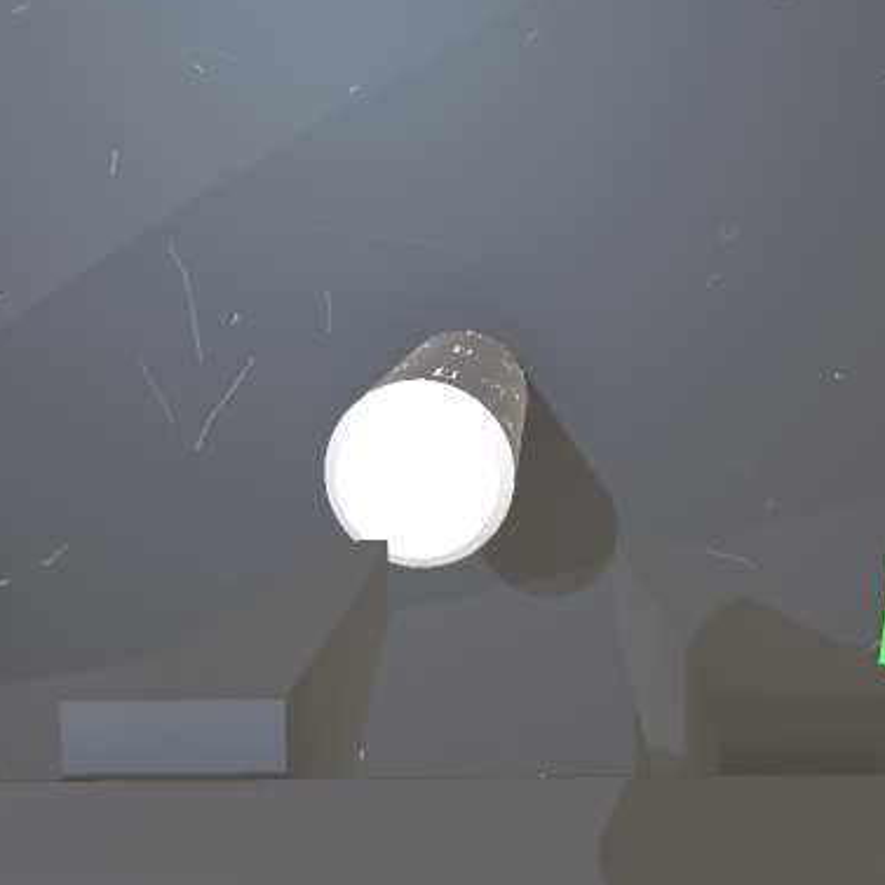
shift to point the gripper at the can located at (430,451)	Left 19 millimetres and up 4 millimetres.
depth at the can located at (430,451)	258 millimetres.
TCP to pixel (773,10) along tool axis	211 millimetres.
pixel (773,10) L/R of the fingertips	Right.
